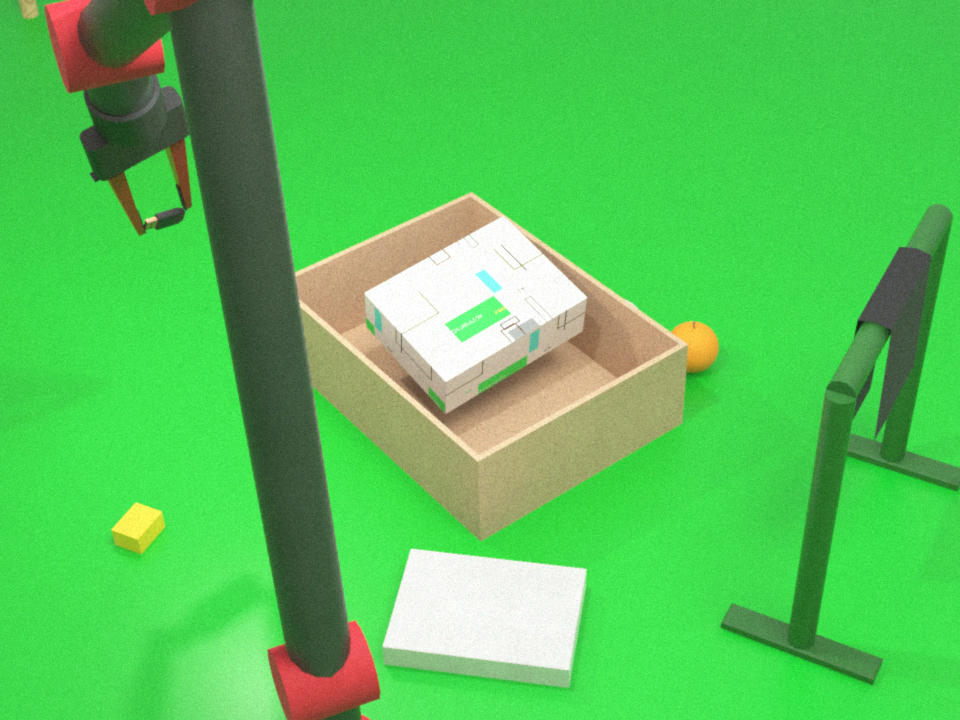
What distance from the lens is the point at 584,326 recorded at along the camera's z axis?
1916 millimetres

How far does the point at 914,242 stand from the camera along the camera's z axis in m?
1.513

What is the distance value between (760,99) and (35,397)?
1.174 meters

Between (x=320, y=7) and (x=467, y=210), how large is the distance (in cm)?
81.2

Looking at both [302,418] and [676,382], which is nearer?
[302,418]

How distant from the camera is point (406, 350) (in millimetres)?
1786

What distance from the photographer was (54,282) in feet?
6.858

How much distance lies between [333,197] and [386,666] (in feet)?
2.790

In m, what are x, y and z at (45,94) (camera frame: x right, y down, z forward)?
(-0.684, -0.418, 2.471)

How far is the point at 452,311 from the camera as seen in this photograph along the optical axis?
179.5 centimetres

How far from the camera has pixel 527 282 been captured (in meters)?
1.824

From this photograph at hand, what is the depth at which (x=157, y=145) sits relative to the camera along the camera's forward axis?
144.3 centimetres

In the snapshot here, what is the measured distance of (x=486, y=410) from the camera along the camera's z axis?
186.7 centimetres

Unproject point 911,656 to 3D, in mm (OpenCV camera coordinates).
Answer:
(432, 297, 1572)

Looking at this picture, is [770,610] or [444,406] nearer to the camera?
[770,610]

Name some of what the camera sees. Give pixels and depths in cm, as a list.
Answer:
- box (474,313): 179.4 cm
- block (138,528): 170.4 cm

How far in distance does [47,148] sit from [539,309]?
93.7 centimetres

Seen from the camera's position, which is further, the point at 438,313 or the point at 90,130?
the point at 438,313
